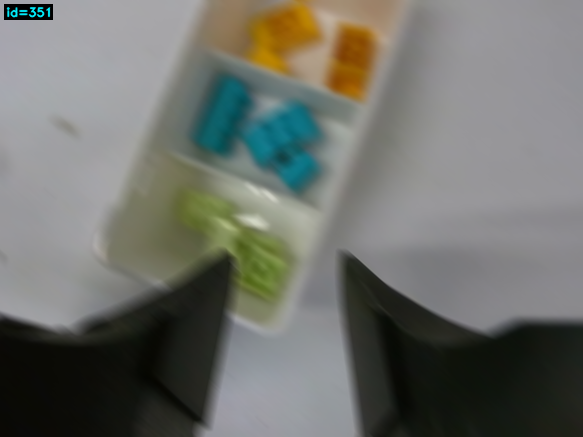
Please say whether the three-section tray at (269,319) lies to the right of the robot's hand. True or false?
false

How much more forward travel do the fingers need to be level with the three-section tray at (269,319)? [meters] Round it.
Around 0.02 meters to go.

